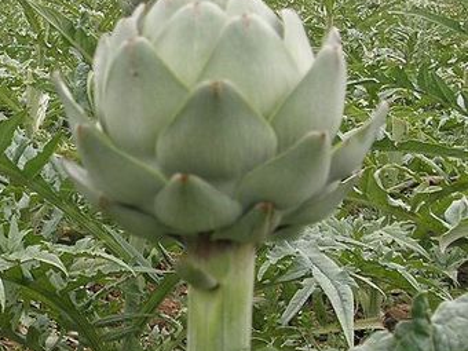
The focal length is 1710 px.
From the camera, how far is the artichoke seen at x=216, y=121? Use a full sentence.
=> The distance from the camera to the artichoke seen at x=216, y=121 is 617 mm.
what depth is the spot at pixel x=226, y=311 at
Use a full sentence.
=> From the viewpoint of this photo, the spot at pixel x=226, y=311 is 658 mm away.
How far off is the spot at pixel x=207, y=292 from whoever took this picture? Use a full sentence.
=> The spot at pixel x=207, y=292 appears at a camera distance of 658 mm.
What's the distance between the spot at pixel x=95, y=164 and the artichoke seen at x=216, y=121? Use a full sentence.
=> The direct distance between the spot at pixel x=95, y=164 and the artichoke seen at x=216, y=121 works out to 51 mm.
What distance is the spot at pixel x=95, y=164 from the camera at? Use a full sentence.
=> The z-distance from the camera to the spot at pixel x=95, y=164 is 635 mm.
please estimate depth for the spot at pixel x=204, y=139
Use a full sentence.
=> The spot at pixel x=204, y=139 sits 622 mm from the camera.
